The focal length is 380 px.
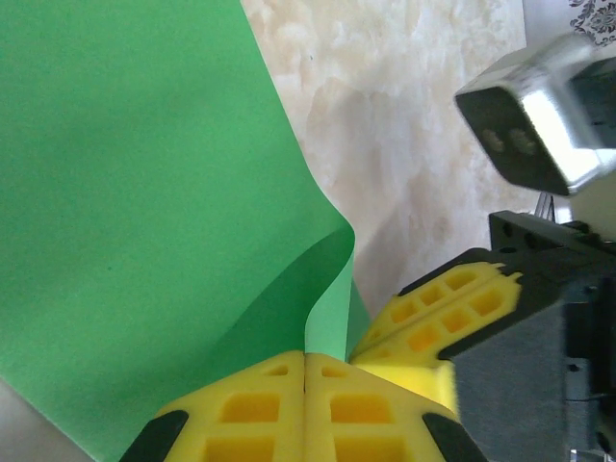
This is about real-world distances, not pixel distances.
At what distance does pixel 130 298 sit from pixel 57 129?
0.125ft

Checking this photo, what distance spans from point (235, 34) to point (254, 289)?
0.243 ft

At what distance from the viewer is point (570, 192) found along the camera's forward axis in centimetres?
11.0

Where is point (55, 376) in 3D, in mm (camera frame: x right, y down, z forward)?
(-48, 28, 74)

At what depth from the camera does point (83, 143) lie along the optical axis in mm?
77

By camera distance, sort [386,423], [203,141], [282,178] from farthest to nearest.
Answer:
[282,178]
[203,141]
[386,423]

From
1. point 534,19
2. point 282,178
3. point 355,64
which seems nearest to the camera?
point 282,178

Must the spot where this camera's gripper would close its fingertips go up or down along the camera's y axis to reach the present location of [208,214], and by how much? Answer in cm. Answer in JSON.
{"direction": "up", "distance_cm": 4.0}

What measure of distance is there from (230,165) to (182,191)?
0.018 m

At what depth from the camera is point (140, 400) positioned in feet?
0.284

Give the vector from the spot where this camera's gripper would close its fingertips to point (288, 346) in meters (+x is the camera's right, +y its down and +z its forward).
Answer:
(-0.005, 0.002, 0.030)

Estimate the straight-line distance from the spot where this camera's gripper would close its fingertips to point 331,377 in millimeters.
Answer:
18

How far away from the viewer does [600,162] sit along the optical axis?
103 millimetres

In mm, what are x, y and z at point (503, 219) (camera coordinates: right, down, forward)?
(86, -6, 161)

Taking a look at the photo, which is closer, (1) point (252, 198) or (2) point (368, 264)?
(1) point (252, 198)

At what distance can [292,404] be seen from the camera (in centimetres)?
6.7

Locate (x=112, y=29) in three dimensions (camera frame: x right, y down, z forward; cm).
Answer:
(-4.1, -4.5, 8.1)

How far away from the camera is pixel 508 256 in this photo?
0.137m

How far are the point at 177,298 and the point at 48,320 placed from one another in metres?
0.028

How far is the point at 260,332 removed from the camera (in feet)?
0.376

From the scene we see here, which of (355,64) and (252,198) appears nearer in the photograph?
(252,198)

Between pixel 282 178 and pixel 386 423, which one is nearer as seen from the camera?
pixel 386 423

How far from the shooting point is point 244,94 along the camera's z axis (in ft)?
0.362

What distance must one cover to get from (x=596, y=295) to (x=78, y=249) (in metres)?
0.135

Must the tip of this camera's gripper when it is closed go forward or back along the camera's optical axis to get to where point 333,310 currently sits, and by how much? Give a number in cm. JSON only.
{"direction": "forward", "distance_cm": 2.7}

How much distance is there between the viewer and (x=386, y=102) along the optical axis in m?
0.175
